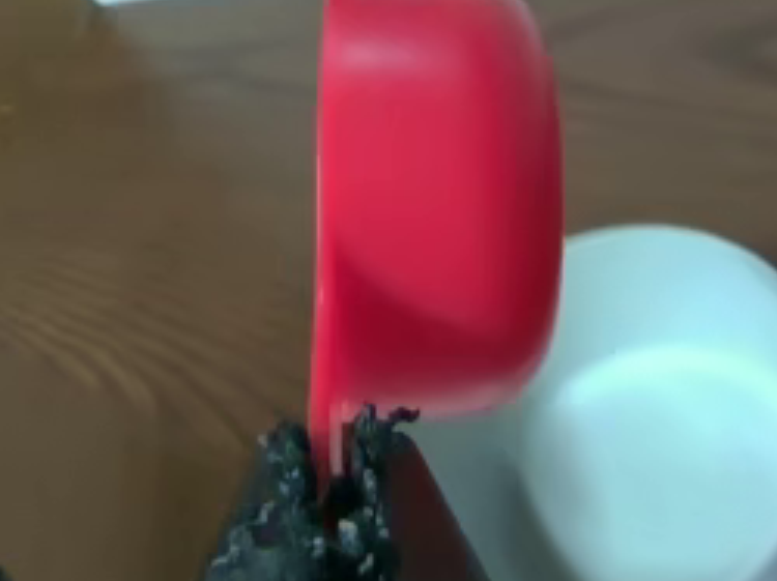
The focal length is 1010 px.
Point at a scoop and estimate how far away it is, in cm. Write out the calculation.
Position in the image: (436, 104)
Endpoints: (318, 218), (561, 227)
Apparent span = √((561 − 318)² + (227 − 218)²) = 243 px
True span ≈ 2.5 cm
Distance from the camera = focal length × true span ÷ apparent span = 1010 × 2.5 ÷ 243 = 10.4 cm
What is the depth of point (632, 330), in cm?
30.0
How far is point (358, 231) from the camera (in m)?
0.101
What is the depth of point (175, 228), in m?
0.624
